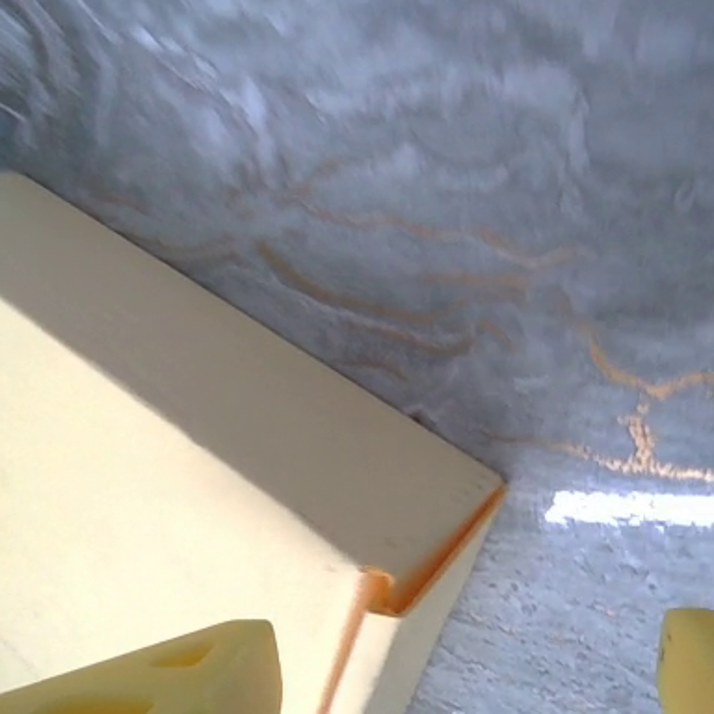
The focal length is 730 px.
1. Where is the half-raised paper box seen at column 142, row 473 relative to my fingertips, in my own frame, in millimeters?
57 millimetres to the left, 2 millimetres up and 38 millimetres forward
